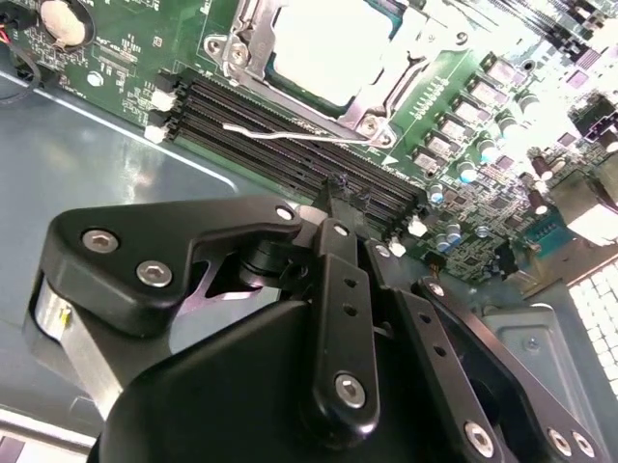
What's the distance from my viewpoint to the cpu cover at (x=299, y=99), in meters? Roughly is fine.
0.18 meters.
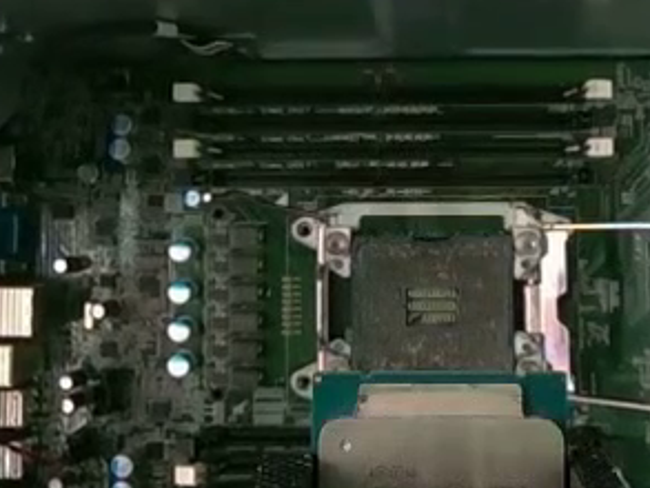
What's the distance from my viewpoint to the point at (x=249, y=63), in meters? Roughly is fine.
0.33 meters.
